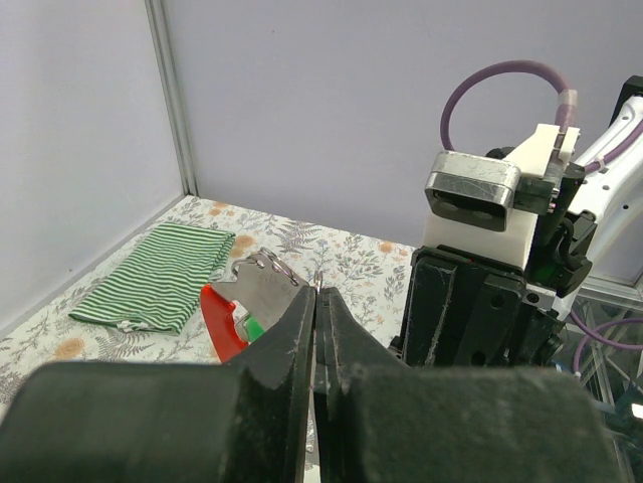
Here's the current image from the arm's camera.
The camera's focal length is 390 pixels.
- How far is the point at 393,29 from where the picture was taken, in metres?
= 0.664
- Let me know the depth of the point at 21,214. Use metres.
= 0.632
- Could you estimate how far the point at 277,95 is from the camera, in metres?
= 0.805
